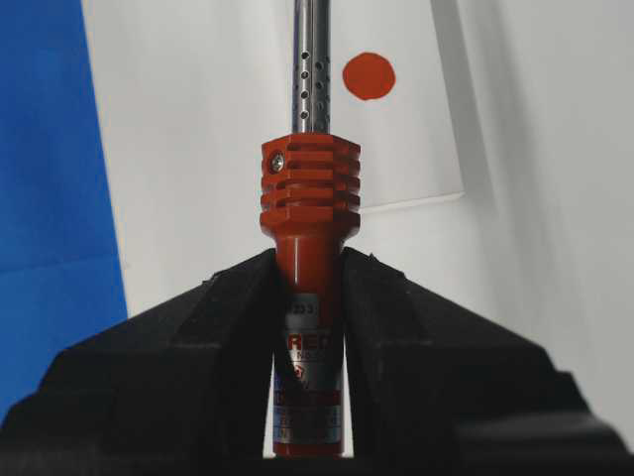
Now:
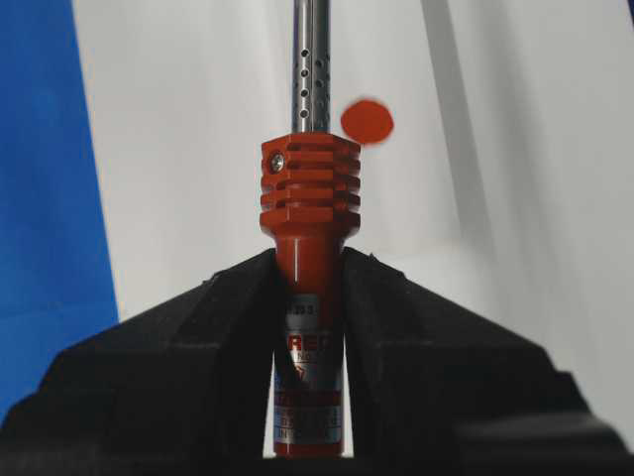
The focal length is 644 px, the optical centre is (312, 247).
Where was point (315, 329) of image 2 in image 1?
moved
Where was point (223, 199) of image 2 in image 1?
[224, 155]
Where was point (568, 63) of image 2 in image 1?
[567, 21]
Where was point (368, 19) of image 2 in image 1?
out of view
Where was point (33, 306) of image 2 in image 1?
[34, 263]
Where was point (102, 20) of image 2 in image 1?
out of view
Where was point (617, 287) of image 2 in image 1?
[615, 240]
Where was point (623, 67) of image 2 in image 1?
[621, 25]
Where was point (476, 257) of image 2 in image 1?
[476, 211]
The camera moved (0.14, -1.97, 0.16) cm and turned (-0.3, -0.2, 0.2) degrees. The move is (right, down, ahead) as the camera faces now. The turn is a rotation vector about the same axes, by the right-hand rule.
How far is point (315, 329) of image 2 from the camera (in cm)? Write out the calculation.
In image 1: it moved, so can't triangulate
Depth by eye ≈ 14.4 cm
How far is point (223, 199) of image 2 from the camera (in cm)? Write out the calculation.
In image 1: (224, 155)
Lens distortion: small
Without the rotation = (224, 155) rotated by (0.3, 0.2, -0.2) degrees = (226, 152)
Shift in y = 152 − 199 = -47 px
Pixels from centre = 152 − 247 = -95 px
Depth = (focal length × move down − pixels from centre × move ahead) / shift = (644 × (-1.97) − (-95) × 0.16) / (-47) = (-1268.68 − (-15.2)) / (-47) = -1253.48 / (-47) = 26.7 cm
